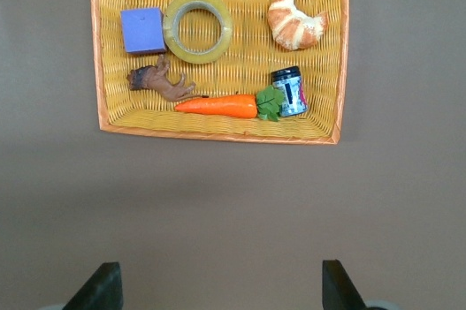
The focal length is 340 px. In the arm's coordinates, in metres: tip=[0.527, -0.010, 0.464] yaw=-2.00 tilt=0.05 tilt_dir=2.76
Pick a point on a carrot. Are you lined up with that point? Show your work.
Carrot: at (234, 105)
Where the gripper would land: (235, 137)
Error right in the image: about 0.000 m
Error up in the image: about 0.051 m
Image right, in the arm's axes = (cos(yaw), sin(yaw)) = (cos(-2.00), sin(-2.00)) = (-0.416, -0.909)
Image up, in the arm's axes = (-sin(yaw), cos(yaw)) = (0.909, -0.416)
Move = error right * image right + error up * image up = 0.000 * (-0.416, -0.909) + 0.051 * (0.909, -0.416) = (0.046, -0.021) m
Goal = tip + move = (0.527, -0.010) + (0.046, -0.021) = (0.573, -0.031) m
Length of the move = sqrt(0.046^2 + (-0.021)^2) = 0.051 m
Lined up (within 0.02 m)? 0.051 >= 0.02, so no
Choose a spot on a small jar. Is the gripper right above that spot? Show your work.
Small jar: at (287, 79)
Where the gripper would land: (235, 137)
Error right in the image: about 0.088 m
Error up in the image: about 0.094 m
Image right, in the arm's axes = (cos(yaw), sin(yaw)) = (cos(-2.00), sin(-2.00)) = (-0.416, -0.909)
Image up, in the arm's axes = (-sin(yaw), cos(yaw)) = (0.909, -0.416)
Move = error right * image right + error up * image up = 0.088 * (-0.416, -0.909) + 0.094 * (0.909, -0.416) = (0.049, -0.119) m
Goal = tip + move = (0.527, -0.010) + (0.049, -0.119) = (0.576, -0.129) m
Length of the move = sqrt(0.049^2 + (-0.119)^2) = 0.129 m
Lined up (within 0.02 m)? 0.129 >= 0.02, so no
